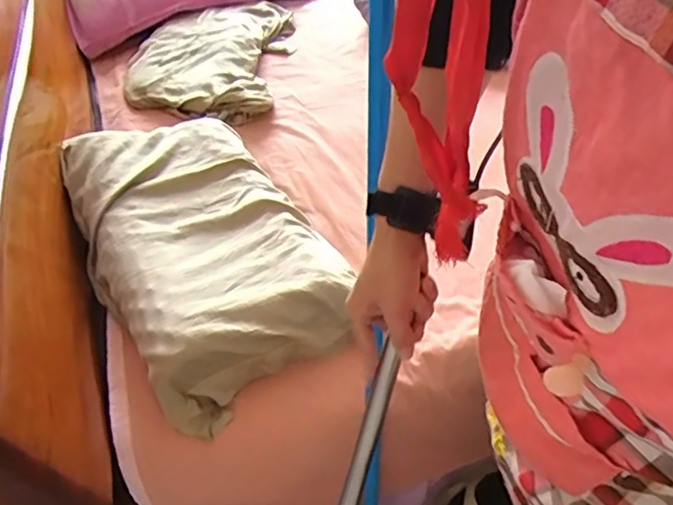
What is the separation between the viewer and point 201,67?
4.981 ft

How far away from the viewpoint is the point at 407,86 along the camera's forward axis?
312 millimetres

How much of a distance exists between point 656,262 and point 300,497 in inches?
33.62

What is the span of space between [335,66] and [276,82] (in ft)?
0.58

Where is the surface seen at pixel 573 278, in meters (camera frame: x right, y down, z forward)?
(0.119, 0.013, 0.292)

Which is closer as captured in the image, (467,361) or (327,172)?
(467,361)

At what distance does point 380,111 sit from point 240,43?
1.15 metres

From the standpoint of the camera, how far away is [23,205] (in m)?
0.95

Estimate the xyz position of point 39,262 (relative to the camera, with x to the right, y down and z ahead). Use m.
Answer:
(-0.545, 0.019, 1.069)

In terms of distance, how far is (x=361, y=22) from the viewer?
5.749ft

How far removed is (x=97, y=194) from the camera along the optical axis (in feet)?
3.39

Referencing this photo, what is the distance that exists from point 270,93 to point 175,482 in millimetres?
993

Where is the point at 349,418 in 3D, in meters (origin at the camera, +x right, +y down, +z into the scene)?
(0.020, 0.254, 0.890)

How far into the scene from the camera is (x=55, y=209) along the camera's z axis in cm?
108.0

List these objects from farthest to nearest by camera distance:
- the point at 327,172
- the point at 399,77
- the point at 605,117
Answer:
the point at 327,172 > the point at 399,77 > the point at 605,117

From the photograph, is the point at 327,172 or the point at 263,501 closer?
the point at 263,501

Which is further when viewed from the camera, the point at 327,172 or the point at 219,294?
the point at 327,172

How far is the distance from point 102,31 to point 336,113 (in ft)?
2.39

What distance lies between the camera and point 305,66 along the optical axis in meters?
1.65

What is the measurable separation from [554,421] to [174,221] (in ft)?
2.52

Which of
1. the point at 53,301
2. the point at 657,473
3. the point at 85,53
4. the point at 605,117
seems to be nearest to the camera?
the point at 605,117

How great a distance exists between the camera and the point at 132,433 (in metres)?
0.83

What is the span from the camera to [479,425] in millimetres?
1052
